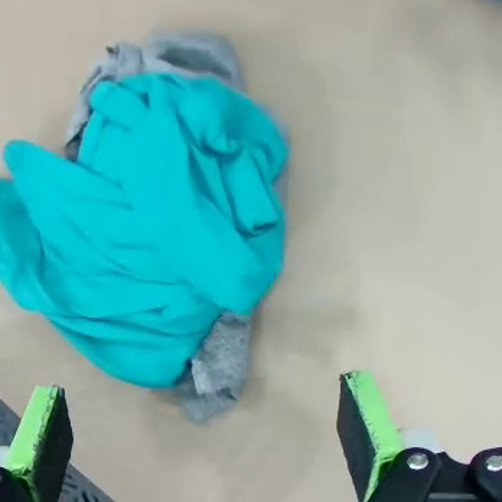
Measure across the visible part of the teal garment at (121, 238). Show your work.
Physical size: about 18.4 cm
Edge pixels: (53, 324), (239, 92)
Size in pixels = sqrt((239 - 53)^2 + (324 - 92)^2) = 297 px
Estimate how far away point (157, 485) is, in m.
0.335
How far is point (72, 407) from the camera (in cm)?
36.0
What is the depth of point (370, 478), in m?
0.095
